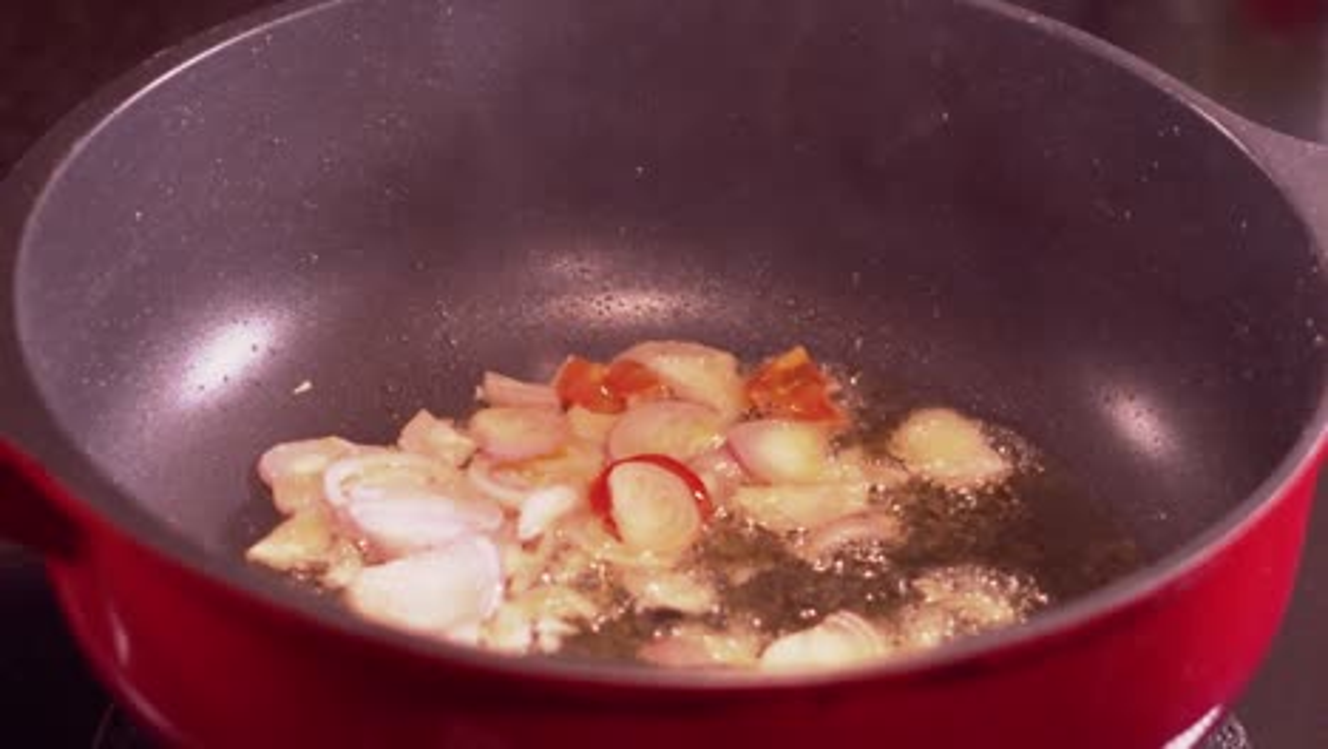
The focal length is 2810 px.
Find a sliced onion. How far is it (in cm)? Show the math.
Position in the image: (432, 591)
Edges: (347, 602), (500, 580)
Apparent span = √((500 − 347)² + (602 − 580)²) = 155 px
True span ≈ 3.2 cm
Distance = focal length × true span ÷ apparent span = 2810 × 3.2 ÷ 155 = 58.0 cm
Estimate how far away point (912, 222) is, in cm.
66.4
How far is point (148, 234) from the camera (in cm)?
60.3
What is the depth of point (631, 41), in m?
0.648
